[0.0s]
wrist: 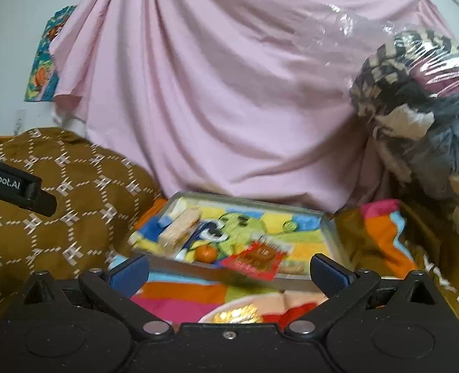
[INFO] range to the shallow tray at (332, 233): 47cm.
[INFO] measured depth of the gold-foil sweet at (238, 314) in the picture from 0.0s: 30cm.
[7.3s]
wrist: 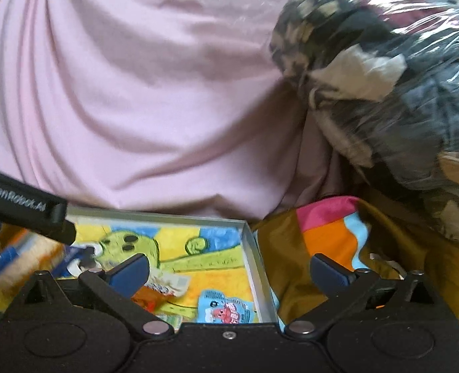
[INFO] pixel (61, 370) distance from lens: 3cm.
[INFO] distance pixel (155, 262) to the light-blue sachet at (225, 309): 14cm.
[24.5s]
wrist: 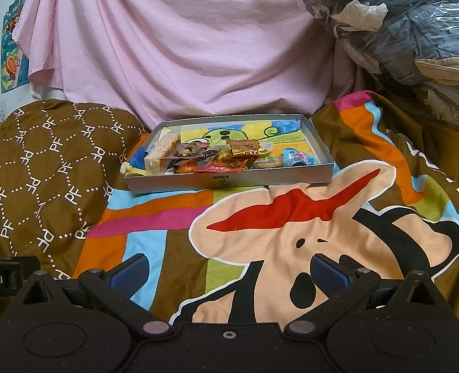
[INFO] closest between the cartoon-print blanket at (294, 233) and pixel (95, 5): The cartoon-print blanket at (294, 233).
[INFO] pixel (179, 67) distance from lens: 57cm.
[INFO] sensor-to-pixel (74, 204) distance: 35cm.
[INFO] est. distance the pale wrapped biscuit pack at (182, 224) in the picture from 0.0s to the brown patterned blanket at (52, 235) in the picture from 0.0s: 22cm.
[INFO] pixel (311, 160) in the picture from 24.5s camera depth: 43cm.
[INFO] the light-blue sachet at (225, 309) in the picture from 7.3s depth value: 24cm.
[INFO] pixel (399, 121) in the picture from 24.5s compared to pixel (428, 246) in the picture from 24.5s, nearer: Pixel (428, 246) in the picture from 24.5s.
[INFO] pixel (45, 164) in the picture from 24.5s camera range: 38cm.
